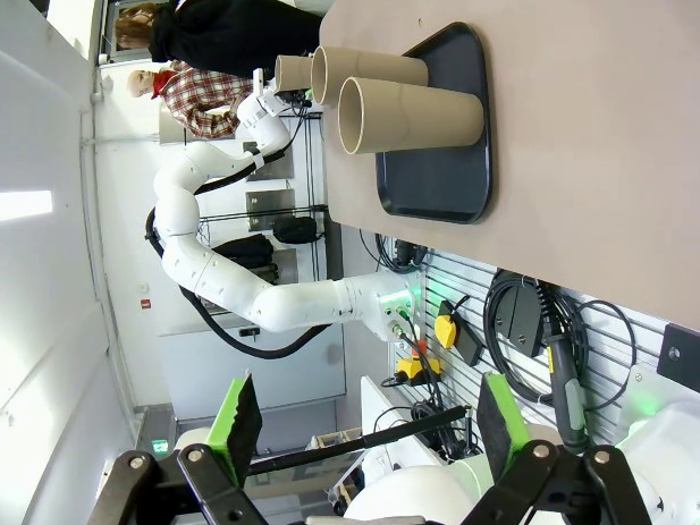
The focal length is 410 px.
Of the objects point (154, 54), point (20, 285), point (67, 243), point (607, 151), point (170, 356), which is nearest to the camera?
point (607, 151)

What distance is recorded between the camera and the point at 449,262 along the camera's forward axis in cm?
84.0

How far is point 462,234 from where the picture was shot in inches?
21.00

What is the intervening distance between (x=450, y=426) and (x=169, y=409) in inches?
171.41

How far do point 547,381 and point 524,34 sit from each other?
0.51 m

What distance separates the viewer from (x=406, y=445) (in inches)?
39.16

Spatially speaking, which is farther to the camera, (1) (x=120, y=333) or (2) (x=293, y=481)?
(1) (x=120, y=333)

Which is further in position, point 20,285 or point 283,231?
point 283,231

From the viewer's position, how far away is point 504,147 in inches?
16.78

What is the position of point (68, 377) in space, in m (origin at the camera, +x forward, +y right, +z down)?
(2.544, -2.173, 0.866)

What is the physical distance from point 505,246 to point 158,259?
13.464 ft

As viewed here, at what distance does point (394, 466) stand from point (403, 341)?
1.345 ft

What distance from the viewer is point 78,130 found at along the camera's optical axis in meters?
3.22

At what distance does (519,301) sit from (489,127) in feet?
0.99

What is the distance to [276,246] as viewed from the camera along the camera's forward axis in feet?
14.27

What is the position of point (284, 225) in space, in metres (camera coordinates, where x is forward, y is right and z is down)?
(4.061, -0.660, -0.376)

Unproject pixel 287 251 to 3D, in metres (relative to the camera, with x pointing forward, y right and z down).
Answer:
(4.397, -0.675, -0.124)

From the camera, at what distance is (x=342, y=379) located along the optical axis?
4404 mm

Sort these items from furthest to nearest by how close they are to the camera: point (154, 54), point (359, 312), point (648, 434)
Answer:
point (154, 54)
point (359, 312)
point (648, 434)

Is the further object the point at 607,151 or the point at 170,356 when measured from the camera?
the point at 170,356

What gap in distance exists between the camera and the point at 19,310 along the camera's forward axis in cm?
200.8

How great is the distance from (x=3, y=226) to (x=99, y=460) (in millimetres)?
2104

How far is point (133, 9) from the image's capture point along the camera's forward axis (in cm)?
164.3
